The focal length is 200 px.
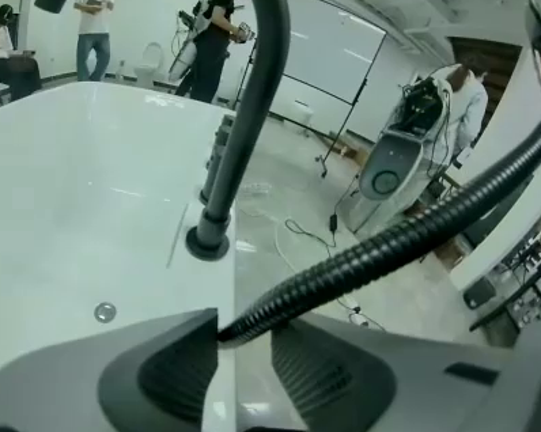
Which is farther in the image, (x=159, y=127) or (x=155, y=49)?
(x=155, y=49)

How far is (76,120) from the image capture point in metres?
0.559

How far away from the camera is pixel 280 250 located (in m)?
1.087

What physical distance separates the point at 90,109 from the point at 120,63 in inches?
135.34

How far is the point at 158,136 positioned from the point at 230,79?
123.44 inches

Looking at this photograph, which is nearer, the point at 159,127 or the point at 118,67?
the point at 159,127

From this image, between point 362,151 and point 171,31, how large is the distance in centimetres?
378.9

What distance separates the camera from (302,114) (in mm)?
3232

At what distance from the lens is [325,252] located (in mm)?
1215

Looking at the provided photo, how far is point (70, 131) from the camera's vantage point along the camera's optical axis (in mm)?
534

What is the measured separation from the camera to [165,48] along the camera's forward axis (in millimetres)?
2515

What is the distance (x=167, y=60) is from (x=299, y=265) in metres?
3.769

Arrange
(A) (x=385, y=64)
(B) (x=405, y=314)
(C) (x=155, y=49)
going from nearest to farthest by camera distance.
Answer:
(B) (x=405, y=314) → (C) (x=155, y=49) → (A) (x=385, y=64)

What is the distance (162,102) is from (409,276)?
1908 millimetres

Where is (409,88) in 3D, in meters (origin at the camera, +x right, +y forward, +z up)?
(0.797, 0.929, 0.696)

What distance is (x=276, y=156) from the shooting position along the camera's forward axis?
2.116m

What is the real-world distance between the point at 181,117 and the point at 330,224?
1.178 m

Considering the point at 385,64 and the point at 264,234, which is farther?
the point at 385,64

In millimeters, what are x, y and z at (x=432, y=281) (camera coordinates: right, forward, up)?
(1379, 1483, -559)

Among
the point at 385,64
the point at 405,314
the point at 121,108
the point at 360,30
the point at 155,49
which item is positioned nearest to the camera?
the point at 121,108

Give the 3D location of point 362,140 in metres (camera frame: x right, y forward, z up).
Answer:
(2.020, 4.157, 1.619)

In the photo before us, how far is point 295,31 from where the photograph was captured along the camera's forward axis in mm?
1582

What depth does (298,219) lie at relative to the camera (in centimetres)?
137.1
